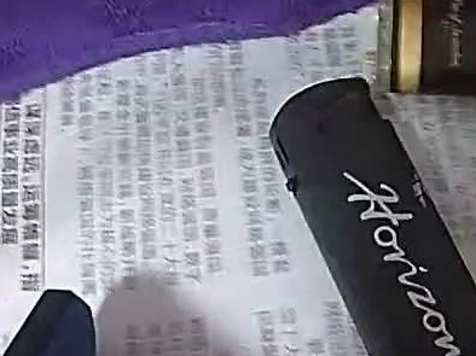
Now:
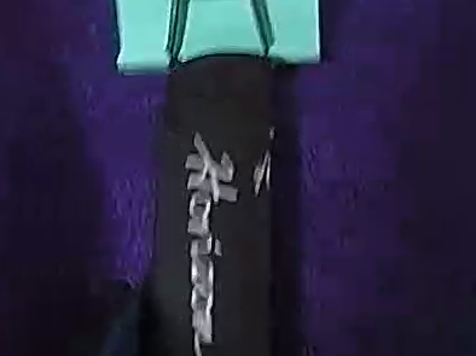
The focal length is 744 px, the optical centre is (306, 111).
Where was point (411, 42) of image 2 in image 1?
out of view
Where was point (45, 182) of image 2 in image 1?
out of view
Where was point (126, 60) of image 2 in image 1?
out of view
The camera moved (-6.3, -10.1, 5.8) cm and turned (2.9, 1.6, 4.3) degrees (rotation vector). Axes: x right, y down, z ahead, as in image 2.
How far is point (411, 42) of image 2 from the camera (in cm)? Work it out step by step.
Match in image 1: out of view, so can't triangulate
Depth by eye ≈ 15.4 cm
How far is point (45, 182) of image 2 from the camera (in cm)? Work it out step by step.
Match in image 1: out of view, so can't triangulate
Depth by eye ≈ 12.7 cm
